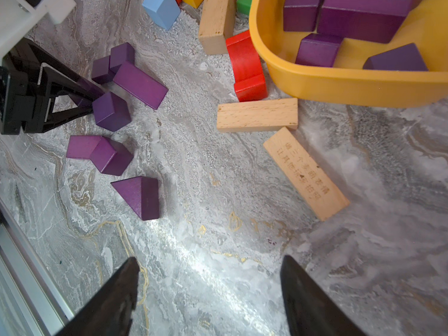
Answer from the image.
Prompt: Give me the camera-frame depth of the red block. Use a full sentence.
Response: The red block is at a depth of 0.204 meters.

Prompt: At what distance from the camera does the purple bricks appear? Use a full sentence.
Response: Measured from the camera, the purple bricks are 0.247 meters away.

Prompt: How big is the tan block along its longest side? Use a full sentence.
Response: Based on the photo, the length of the tan block is estimated at 0.074 meters.

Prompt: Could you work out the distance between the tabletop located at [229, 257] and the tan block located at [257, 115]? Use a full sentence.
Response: From the tabletop to the tan block it is 0.127 meters.

